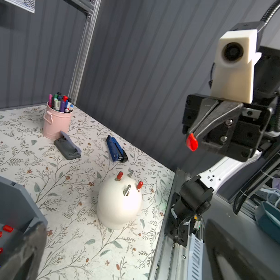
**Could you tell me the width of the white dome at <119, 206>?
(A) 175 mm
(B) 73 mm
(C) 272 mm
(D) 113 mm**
(D) 113 mm

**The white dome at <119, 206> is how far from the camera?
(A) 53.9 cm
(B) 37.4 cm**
(B) 37.4 cm

